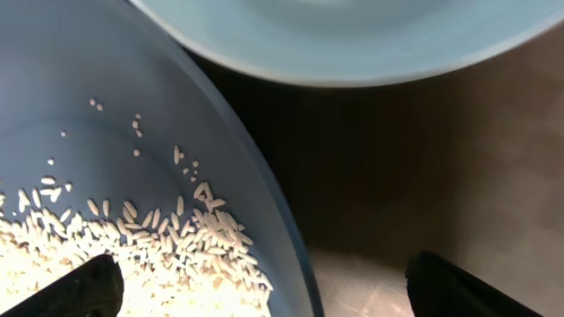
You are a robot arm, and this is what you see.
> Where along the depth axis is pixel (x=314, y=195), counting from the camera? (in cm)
Pixel (x=314, y=195) sits about 11.9 cm away.
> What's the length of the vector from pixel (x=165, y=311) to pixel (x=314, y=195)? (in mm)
Close to 66 mm.
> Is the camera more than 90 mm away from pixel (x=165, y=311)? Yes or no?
yes
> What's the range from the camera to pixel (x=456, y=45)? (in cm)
It's roughly 7.5 cm from the lens.
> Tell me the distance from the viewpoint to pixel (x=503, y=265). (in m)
The camera is 0.112 m from pixel (x=503, y=265).
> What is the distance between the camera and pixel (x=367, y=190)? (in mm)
116 mm, roughly.
